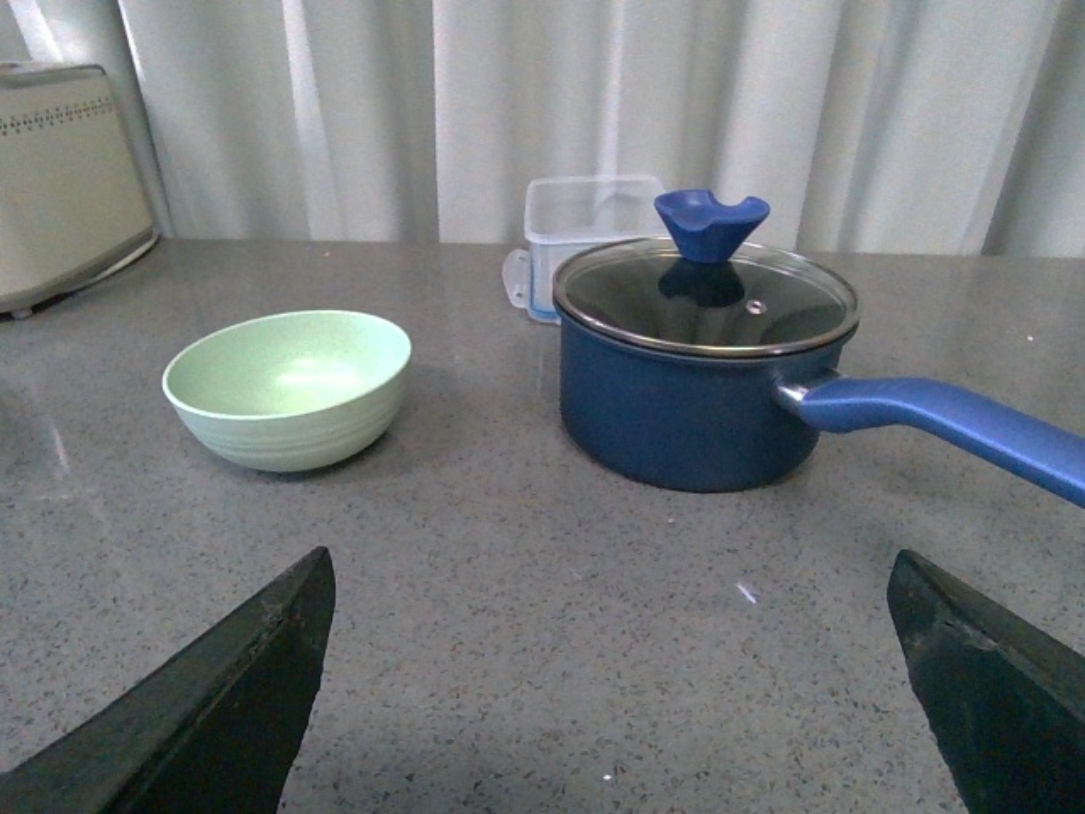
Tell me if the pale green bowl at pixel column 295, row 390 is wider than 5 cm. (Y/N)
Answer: Y
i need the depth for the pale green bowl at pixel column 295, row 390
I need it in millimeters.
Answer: 431 mm
